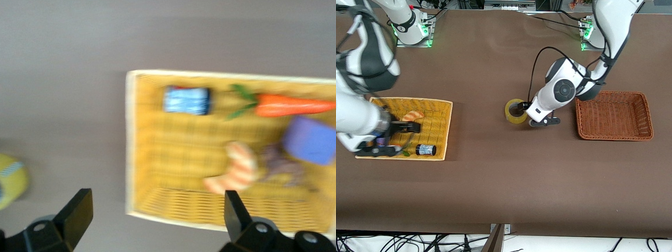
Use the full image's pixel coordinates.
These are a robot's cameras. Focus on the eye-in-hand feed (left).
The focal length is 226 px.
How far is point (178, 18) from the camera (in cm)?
39.3
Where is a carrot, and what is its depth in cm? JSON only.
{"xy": [290, 105], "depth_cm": 38.2}
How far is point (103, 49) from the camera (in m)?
0.415
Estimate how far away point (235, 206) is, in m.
0.125
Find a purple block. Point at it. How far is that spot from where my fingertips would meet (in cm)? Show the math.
Where the fingertips would meet: at (161, 195), depth ≈ 16.4 cm
Purple block: at (313, 140), depth ≈ 36.8 cm
Ahead = object depth - fingertip depth = 36.8 - 16.4 = 20.4 cm
Right of the fingertips ≈ 23.8 cm
Down from the fingertips ≈ -1.5 cm
Total distance = sqrt(ahead^2 + right^2 + down^2) = sqrt(20.4^2 + 23.8^2 + (-1.5)^2) = 31.4 cm
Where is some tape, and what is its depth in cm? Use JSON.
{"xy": [9, 173], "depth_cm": 47.1}
